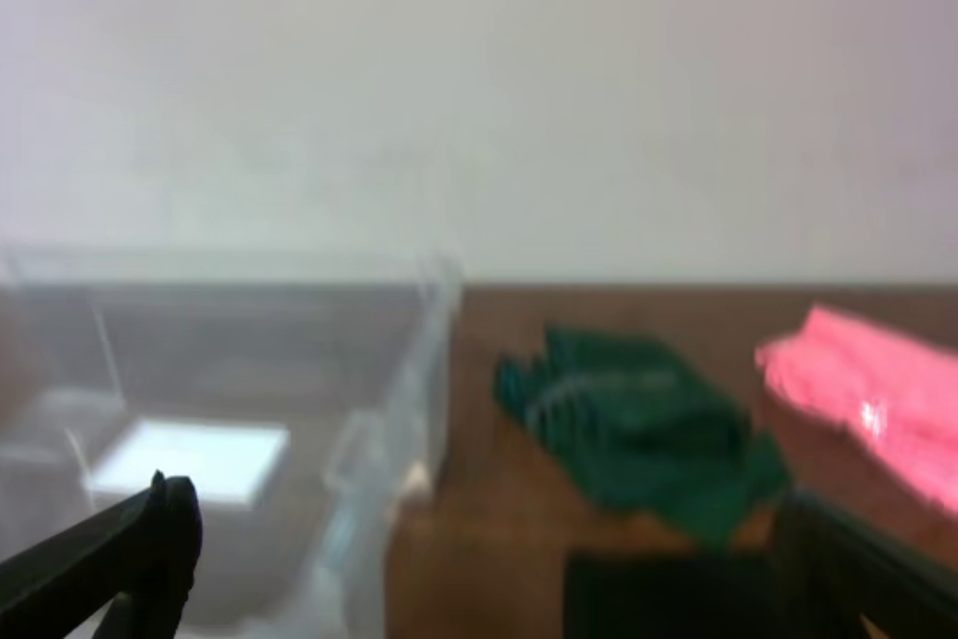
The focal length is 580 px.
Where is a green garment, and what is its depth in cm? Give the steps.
Position in the image: (650, 437)
Edges: (547, 344), (740, 523)
Size in the image = √((740 − 547)² + (523 − 344)²) = 263 px
True size ≈ 18.0 cm
Depth = focal length × true size ÷ size in the image = 580 × 18.0 ÷ 263 = 39.7 cm
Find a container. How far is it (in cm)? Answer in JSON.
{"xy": [286, 347], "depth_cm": 42.0}
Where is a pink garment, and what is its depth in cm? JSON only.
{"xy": [953, 416], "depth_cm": 37.7}
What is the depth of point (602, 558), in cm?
33.2
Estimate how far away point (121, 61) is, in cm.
55.7
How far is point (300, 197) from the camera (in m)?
0.61
